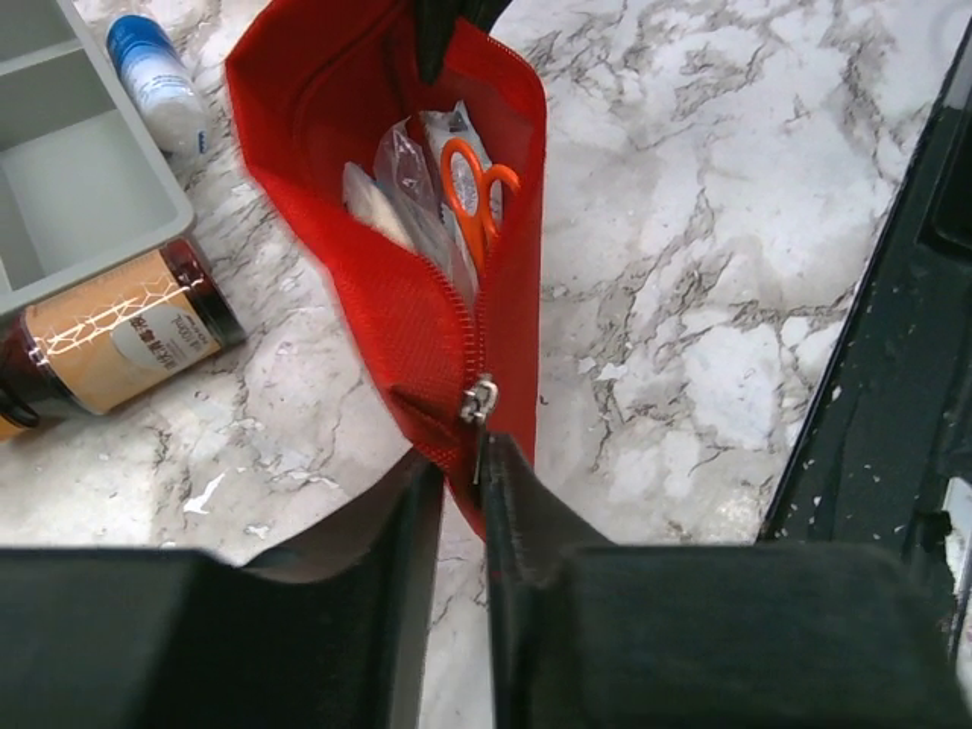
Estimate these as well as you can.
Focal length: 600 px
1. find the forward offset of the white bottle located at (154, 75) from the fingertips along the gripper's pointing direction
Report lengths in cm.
20.7
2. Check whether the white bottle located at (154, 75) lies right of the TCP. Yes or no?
No
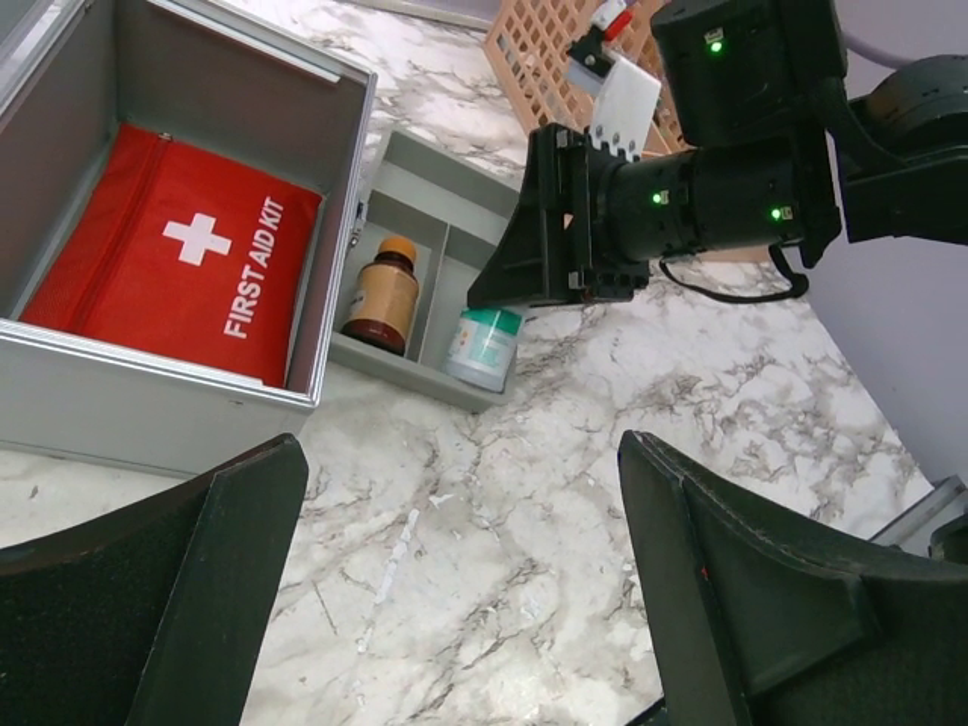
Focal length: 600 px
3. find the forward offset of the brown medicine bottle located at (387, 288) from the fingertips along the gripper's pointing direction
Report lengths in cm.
22.4
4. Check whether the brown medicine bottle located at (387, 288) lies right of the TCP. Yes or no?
No
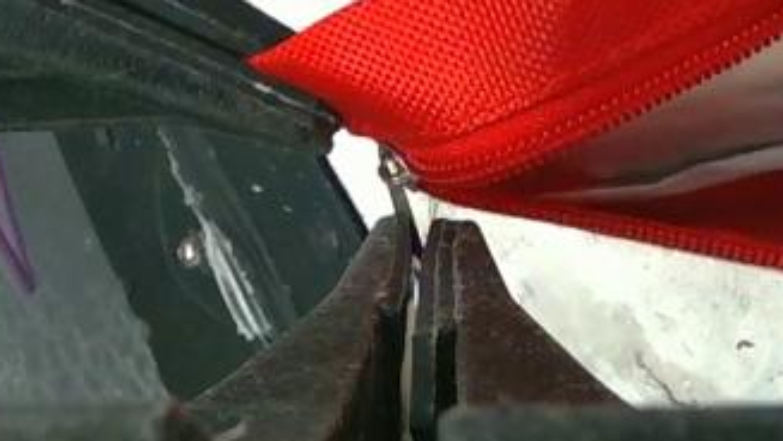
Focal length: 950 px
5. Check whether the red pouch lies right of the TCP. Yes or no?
Yes
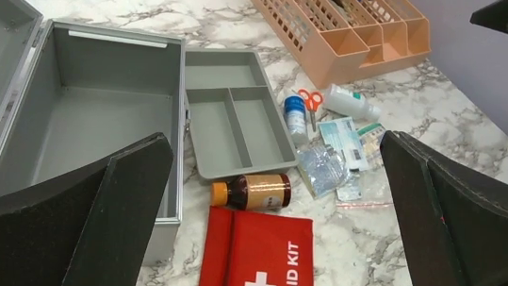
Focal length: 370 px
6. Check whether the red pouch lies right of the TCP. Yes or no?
No
